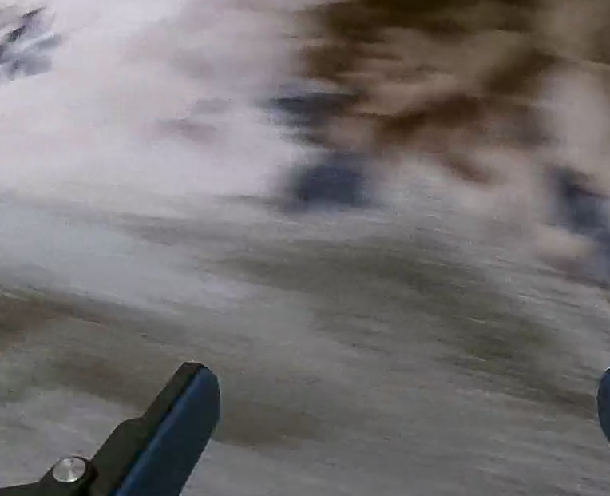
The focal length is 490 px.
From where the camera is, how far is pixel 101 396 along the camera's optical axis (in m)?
0.207

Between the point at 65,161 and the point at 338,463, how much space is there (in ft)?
0.664

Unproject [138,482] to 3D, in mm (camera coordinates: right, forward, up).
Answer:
(-32, 78, -42)

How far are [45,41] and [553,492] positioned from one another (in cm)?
37.2

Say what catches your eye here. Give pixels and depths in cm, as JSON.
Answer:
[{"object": "floral blanket", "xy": [164, 44], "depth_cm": 24.2}, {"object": "grey fleece pants", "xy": [403, 483], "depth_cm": 19.2}]

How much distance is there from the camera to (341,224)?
213 mm

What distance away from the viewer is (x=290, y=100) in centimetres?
23.3

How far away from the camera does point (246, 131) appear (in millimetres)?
227

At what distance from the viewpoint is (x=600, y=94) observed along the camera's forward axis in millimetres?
211

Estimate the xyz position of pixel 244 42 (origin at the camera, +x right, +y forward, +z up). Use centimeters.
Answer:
(-3.5, 23.9, 10.5)

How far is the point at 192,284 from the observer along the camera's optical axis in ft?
0.719

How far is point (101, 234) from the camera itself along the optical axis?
0.757 feet

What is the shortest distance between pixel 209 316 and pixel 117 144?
10.0 centimetres

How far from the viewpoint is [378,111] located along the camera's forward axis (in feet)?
0.749

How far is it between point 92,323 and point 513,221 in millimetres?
201
